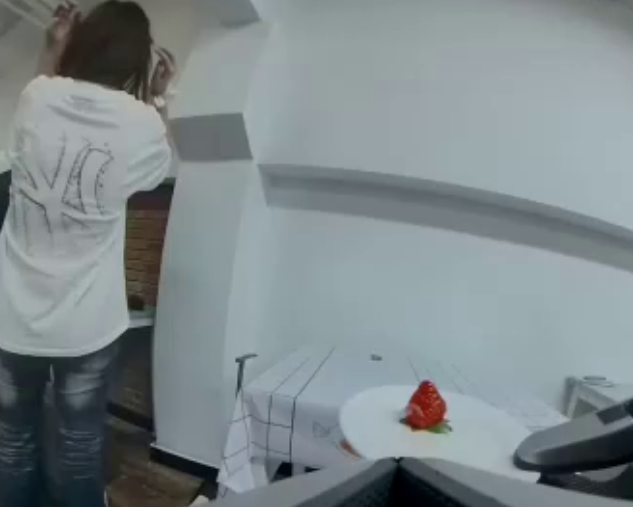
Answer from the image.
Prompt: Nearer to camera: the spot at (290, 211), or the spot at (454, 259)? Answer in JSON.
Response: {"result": "spot at (454, 259)"}

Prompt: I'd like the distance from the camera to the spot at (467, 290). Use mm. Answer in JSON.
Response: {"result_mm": 1043}

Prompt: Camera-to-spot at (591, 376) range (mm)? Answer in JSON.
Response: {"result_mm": 802}

